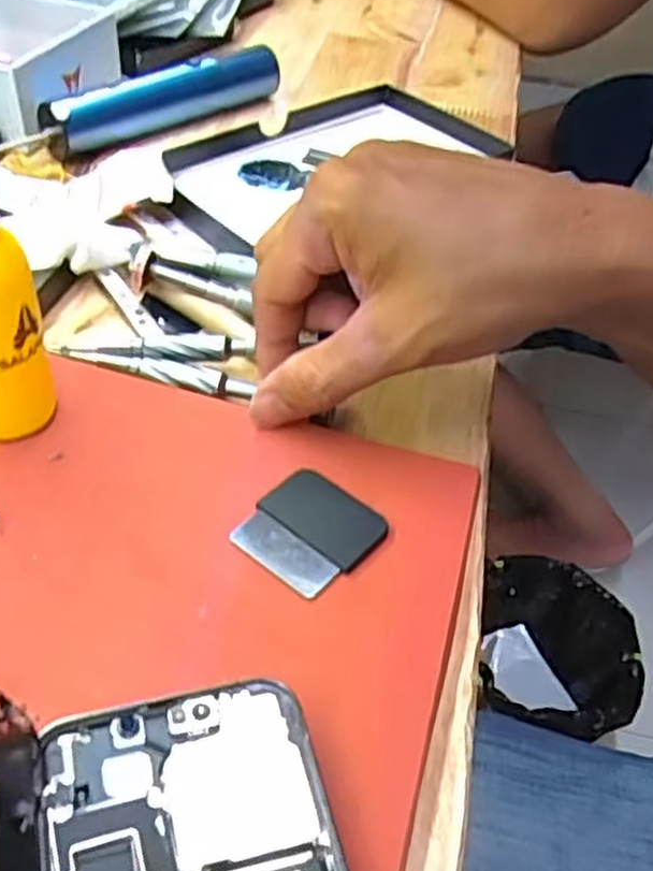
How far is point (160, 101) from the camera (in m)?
0.442
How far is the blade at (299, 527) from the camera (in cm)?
26.1
